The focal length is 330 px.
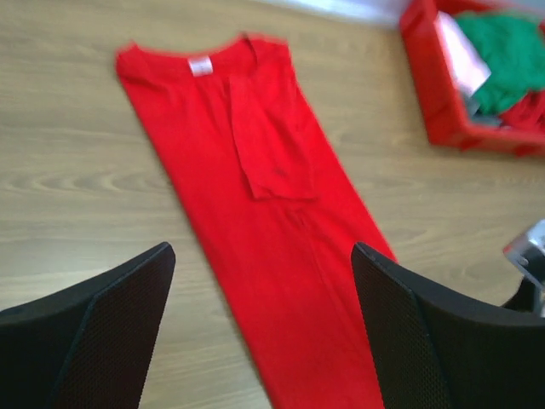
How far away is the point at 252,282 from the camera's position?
36.5cm

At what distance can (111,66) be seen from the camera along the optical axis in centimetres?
38.6

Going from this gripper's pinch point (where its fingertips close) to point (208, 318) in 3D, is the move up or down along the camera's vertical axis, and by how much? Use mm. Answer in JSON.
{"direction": "down", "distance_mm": 94}

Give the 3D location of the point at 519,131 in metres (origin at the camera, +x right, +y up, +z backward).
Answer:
(0.381, 0.120, -0.513)

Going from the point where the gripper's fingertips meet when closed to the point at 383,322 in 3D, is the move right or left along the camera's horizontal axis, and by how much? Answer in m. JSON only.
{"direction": "right", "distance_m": 0.042}

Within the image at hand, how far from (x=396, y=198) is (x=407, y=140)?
10.9 centimetres

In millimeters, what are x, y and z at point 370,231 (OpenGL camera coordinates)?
(128, -30, -444)

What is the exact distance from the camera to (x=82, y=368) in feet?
0.264

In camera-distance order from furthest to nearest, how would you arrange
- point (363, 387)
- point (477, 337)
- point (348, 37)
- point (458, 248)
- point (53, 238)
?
point (348, 37) → point (458, 248) → point (363, 387) → point (53, 238) → point (477, 337)

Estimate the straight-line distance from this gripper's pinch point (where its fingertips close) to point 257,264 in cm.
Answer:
22.8

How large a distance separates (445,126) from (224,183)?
1.169ft

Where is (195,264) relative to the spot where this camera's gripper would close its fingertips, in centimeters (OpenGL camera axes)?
(-7.8, -4.1, -20.4)

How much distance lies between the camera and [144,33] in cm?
41.4

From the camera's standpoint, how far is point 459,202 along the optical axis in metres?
0.527

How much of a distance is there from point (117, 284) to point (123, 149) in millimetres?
303

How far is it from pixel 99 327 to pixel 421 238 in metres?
0.466

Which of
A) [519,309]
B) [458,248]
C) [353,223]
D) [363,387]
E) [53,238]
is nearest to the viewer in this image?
[519,309]

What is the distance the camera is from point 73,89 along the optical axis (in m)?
0.362

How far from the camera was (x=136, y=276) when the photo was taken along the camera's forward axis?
11.1 centimetres

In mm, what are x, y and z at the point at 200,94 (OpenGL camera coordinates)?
(-91, 141, -410)

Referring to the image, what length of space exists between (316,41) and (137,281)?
0.511m

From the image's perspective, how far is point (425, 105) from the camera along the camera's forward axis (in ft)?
1.794

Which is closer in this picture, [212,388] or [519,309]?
[519,309]

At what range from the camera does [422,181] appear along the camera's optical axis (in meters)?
0.512

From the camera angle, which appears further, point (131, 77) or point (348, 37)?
point (348, 37)

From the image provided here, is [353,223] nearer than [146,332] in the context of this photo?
No

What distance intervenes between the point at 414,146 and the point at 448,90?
9.3 cm
